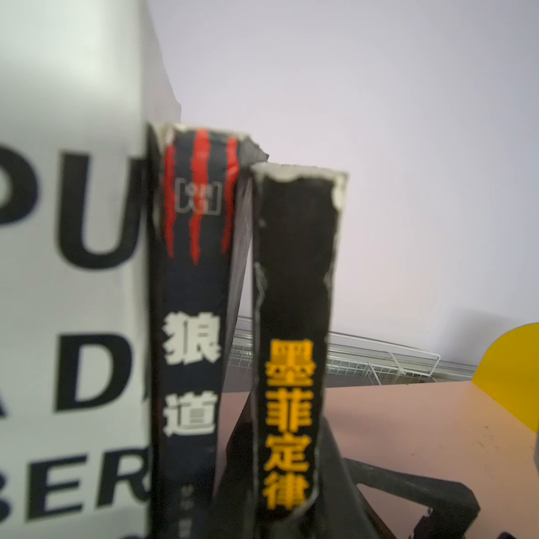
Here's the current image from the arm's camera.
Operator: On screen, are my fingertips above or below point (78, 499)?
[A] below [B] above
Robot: [B]
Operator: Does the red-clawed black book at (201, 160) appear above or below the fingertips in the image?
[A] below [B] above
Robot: [B]
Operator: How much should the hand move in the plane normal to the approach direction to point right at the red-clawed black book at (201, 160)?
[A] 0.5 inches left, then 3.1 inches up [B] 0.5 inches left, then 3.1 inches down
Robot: [A]
